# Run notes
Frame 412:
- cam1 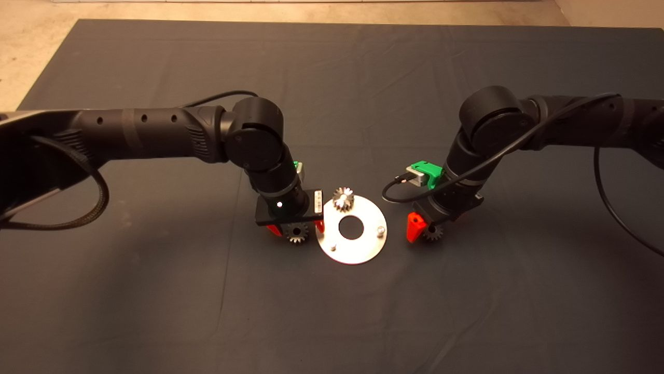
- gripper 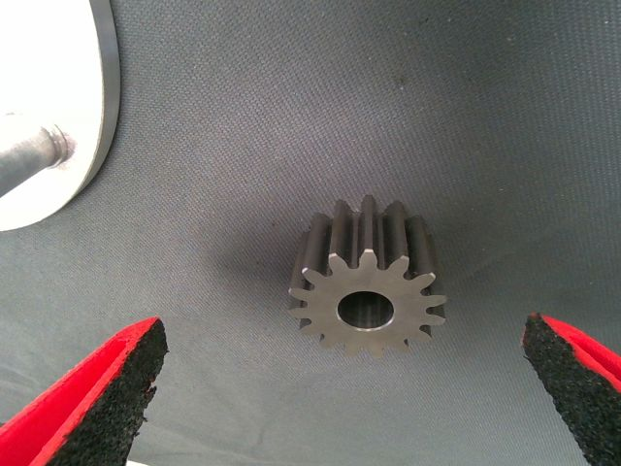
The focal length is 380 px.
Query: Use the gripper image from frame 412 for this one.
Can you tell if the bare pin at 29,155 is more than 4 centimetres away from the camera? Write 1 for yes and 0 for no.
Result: 1
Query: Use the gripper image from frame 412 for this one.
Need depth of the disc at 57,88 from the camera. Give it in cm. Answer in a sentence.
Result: Measured from the camera, the disc at 57,88 is 9.1 centimetres away.
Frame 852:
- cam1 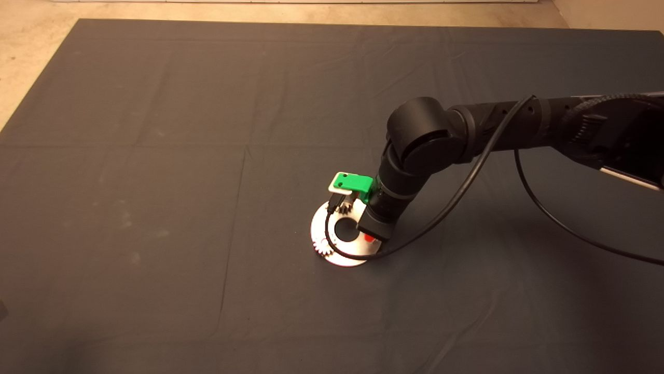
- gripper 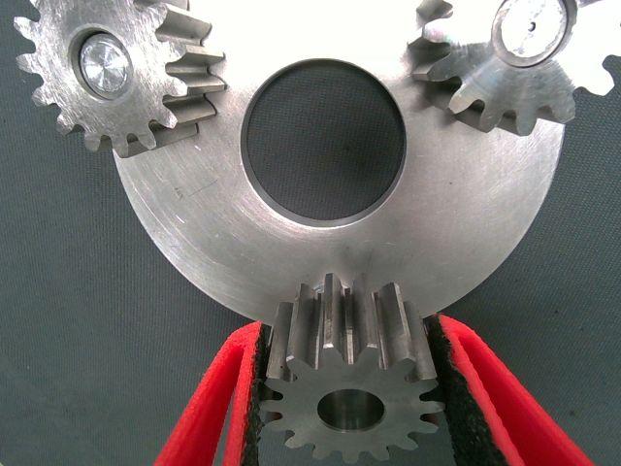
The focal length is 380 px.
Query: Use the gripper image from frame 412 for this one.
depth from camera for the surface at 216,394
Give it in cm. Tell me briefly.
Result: The camera depth at the surface at 216,394 is 18.0 centimetres.
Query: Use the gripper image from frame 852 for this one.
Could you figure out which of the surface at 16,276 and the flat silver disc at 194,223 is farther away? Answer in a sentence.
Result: Comparing the flat silver disc at 194,223 and the surface at 16,276, the more distant object is the surface at 16,276.
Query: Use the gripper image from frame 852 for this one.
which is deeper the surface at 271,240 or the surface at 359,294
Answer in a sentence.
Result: Of the surface at 271,240 and the surface at 359,294, the more remote from the camera is the surface at 271,240.
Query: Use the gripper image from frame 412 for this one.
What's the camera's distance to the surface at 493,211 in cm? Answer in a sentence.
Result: The distance between the lens and the surface at 493,211 is 10.5 centimetres.
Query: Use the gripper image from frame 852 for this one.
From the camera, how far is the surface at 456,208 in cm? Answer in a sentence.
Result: From the lens, the surface at 456,208 is about 11.4 centimetres away.
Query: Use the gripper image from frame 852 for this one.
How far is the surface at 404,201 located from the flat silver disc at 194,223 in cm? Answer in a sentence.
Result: From the surface at 404,201 to the flat silver disc at 194,223 it is 6.9 centimetres.
